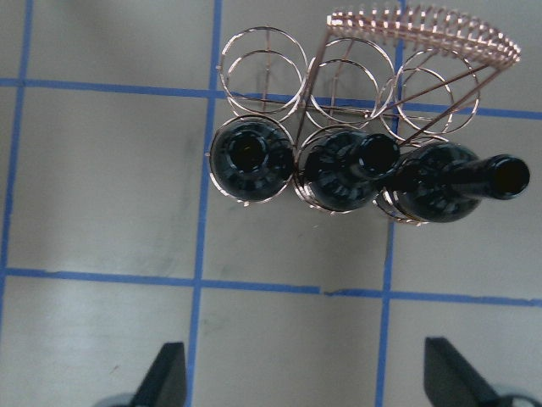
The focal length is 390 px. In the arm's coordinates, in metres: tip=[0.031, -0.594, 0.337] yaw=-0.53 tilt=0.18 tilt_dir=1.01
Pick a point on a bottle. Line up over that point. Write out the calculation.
Bottle: pixel (251, 156)
Spot straight below the gripper: (282, 272)
Gap right in the image ≈ -0.024 m
Gap up in the image ≈ 0.095 m
Image right, in the arm's axes = (cos(yaw), sin(yaw)) = (cos(-0.53), sin(-0.53)) = (0.863, -0.506)
Image up, in the arm's axes = (-sin(yaw), cos(yaw)) = (0.506, 0.863)
Move = gap right · image right + gap up · image up = -0.024 · (0.863, -0.506) + 0.095 · (0.506, 0.863) = (0.027, 0.094) m
New position = tip + move = (0.031, -0.594) + (0.027, 0.094) = (0.058, -0.500) m
Length of the move = √(0.027² + 0.094²) = 0.098 m
Already lined up (within 0.02 m)? 0.098 ≥ 0.02, so no
